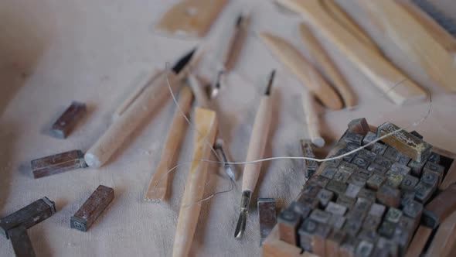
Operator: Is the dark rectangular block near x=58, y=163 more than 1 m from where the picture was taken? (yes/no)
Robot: no
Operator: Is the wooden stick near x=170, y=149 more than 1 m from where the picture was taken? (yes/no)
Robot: no
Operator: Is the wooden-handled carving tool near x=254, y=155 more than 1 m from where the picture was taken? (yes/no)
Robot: no
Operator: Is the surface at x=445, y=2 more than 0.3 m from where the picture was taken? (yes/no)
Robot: yes
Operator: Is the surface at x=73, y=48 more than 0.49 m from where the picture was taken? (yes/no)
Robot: yes
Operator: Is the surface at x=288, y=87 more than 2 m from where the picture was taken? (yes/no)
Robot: no
